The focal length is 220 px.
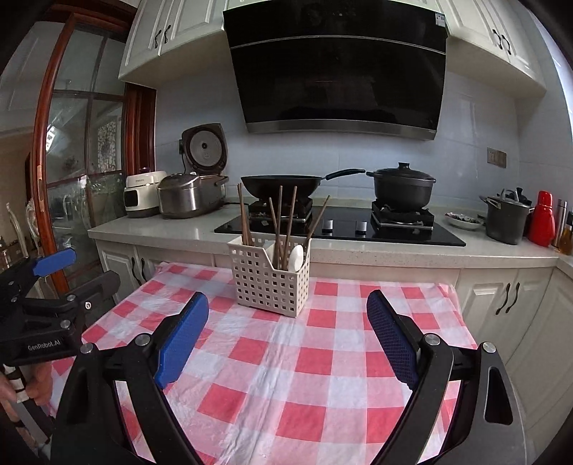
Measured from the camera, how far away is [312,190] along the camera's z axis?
0.79 m

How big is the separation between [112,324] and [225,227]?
462 mm

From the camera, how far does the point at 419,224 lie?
0.68 metres

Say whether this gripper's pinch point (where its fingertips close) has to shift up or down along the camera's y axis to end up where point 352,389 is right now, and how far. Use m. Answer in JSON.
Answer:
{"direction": "down", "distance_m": 0.186}

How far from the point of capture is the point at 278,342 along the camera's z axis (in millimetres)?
363

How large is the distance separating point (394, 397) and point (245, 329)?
292 millimetres

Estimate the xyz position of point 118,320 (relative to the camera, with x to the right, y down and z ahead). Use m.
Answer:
(-0.389, 0.193, 0.369)

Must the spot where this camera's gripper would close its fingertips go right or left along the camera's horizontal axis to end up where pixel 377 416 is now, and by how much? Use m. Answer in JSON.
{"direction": "right", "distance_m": 0.118}

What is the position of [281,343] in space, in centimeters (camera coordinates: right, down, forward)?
(-1.1, 18.9, 35.7)

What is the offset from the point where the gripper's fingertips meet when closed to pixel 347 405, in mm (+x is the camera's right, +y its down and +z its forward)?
(81, 194, 100)

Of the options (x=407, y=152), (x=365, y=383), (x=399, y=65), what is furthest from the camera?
(x=407, y=152)

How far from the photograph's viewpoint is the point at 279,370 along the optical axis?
300mm

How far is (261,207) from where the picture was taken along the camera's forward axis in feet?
2.58

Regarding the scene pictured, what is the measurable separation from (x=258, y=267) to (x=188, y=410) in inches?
11.26

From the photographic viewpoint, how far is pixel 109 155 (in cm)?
100.1

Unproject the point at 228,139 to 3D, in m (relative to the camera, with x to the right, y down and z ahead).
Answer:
(-0.323, -0.531, 1.099)

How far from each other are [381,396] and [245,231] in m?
0.41

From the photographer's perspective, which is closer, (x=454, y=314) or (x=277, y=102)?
(x=454, y=314)

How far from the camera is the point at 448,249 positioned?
1.661ft

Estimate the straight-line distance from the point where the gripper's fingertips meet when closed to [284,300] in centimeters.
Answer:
30.7

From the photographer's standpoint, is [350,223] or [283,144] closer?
[350,223]

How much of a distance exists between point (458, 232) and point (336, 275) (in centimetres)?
52.9

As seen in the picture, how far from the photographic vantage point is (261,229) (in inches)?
27.45

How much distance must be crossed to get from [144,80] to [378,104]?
4.377ft

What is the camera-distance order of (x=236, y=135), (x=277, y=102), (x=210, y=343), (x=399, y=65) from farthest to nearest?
(x=236, y=135) → (x=277, y=102) → (x=399, y=65) → (x=210, y=343)

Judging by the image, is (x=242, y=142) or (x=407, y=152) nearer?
(x=407, y=152)

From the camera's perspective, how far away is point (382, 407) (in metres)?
0.22
